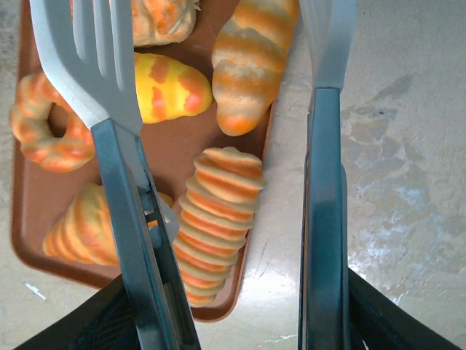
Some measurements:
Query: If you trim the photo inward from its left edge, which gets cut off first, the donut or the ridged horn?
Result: the donut
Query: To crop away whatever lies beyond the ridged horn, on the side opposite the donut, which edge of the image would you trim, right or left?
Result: right
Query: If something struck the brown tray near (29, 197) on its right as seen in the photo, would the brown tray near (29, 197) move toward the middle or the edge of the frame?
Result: the edge
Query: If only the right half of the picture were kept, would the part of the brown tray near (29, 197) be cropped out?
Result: yes
